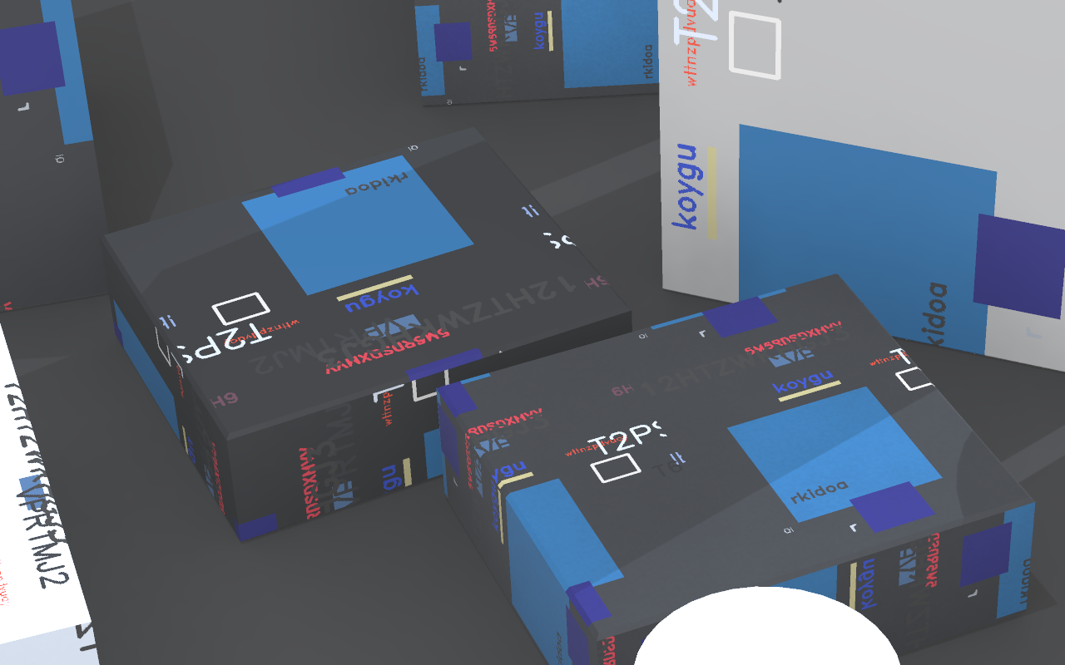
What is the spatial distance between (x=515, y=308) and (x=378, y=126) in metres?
0.12

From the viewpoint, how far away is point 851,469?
507 mm

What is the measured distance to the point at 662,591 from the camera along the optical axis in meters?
0.48

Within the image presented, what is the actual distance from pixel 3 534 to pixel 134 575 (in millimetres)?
107

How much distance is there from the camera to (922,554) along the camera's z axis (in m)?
0.49

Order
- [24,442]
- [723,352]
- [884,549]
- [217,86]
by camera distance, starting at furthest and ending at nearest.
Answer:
[217,86] → [723,352] → [884,549] → [24,442]

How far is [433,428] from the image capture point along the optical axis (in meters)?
0.55

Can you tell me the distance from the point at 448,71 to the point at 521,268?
103 mm

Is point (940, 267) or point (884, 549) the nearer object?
point (884, 549)

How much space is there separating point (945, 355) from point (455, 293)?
3.99 inches

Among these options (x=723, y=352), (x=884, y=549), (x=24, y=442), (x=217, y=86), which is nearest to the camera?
(x=24, y=442)

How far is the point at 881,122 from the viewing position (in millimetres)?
552

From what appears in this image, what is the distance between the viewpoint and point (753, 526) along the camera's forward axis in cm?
49.6

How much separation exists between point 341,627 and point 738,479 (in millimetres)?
78

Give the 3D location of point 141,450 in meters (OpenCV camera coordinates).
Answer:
(-0.077, 0.023, 0.563)

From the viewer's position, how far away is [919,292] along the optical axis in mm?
572

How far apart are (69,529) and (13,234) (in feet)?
0.25

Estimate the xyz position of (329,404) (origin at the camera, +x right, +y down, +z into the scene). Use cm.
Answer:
(-3.8, 1.3, 53.1)

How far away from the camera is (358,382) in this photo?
535 millimetres

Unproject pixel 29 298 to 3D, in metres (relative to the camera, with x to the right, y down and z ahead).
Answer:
(-0.106, -0.007, 0.601)

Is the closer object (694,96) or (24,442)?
(24,442)

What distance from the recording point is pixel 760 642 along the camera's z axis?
0.32 metres
